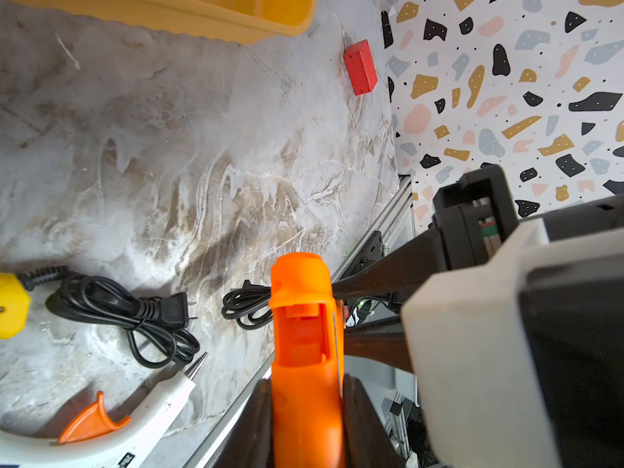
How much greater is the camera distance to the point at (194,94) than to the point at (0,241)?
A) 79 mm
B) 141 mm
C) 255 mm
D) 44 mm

A) 79 mm

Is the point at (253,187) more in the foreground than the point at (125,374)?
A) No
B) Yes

A) No

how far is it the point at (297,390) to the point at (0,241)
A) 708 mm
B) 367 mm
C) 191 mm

C) 191 mm

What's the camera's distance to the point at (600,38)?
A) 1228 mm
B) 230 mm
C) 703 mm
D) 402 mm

D) 402 mm

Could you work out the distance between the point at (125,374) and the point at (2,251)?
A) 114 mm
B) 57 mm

A) 114 mm

